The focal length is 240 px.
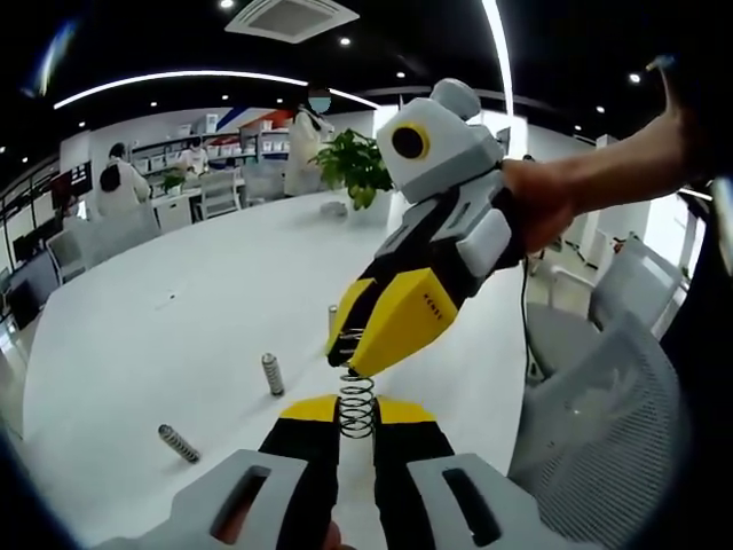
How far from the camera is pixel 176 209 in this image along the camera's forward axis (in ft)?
6.645

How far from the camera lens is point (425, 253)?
10.6 cm

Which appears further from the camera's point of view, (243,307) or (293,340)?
(243,307)

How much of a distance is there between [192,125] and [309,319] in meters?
5.793

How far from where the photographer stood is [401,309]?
0.288 feet

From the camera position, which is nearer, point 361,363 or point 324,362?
point 361,363

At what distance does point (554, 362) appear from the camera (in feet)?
1.983

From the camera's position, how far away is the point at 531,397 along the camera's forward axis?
22.0 centimetres

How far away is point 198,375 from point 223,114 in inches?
237.04

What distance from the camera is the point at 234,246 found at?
61.3 cm

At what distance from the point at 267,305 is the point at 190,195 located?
2772 mm

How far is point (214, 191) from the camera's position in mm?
2356

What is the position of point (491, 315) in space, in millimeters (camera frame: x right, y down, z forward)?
(232, 53, 382)

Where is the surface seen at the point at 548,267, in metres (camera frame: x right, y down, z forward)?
(2.682, -0.259, 2.700)

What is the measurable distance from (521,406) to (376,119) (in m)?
6.610

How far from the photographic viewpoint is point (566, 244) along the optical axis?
156.36 inches

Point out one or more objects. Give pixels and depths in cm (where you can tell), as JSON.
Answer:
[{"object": "spring", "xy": [356, 405]}, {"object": "potted plant", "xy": [354, 166], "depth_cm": 70.0}]
